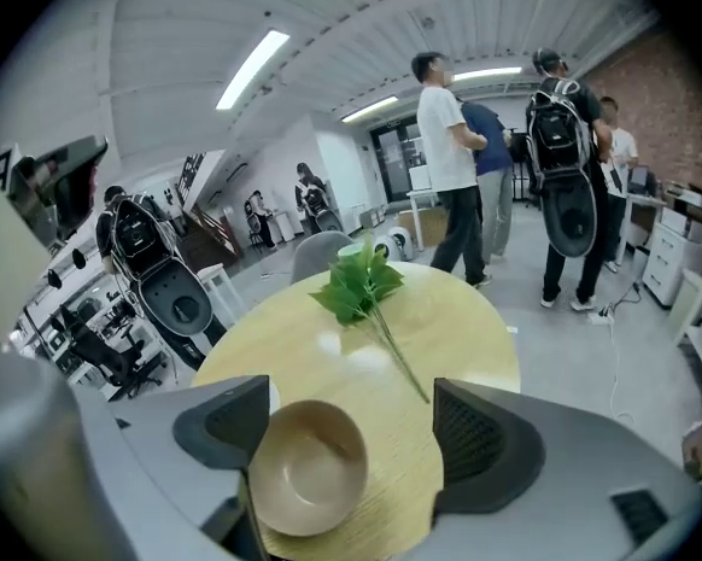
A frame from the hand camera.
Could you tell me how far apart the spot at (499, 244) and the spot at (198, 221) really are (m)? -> 8.11 meters.
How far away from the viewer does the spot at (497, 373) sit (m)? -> 0.16 meters.
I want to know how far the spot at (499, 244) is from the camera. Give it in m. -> 1.63 meters.
